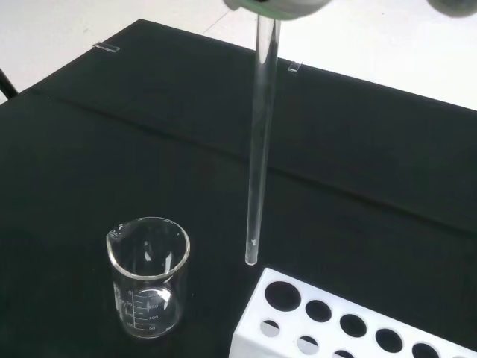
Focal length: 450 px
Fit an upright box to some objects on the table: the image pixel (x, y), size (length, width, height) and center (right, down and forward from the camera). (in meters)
- glass beaker: [148, 256]; [0.066, 0.066, 0.097]; [-0.081, 0.094, 0.418] m

